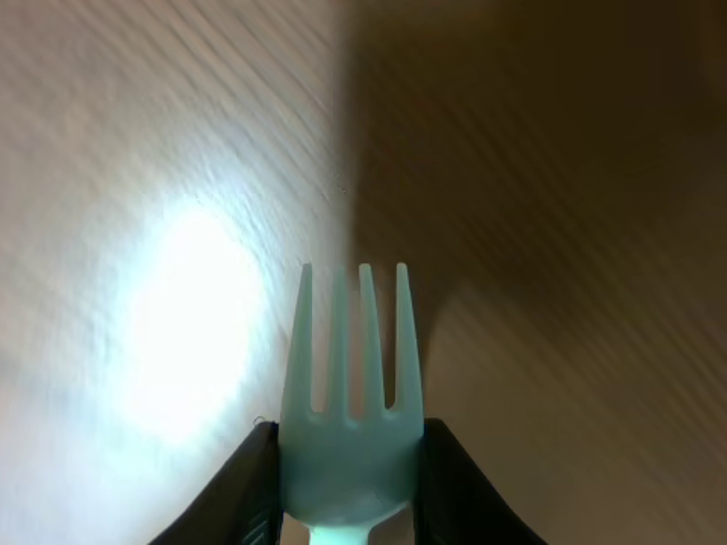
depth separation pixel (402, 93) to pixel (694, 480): 2.0 inches
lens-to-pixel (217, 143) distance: 4.6 inches
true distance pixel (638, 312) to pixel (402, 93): 3.5 inches
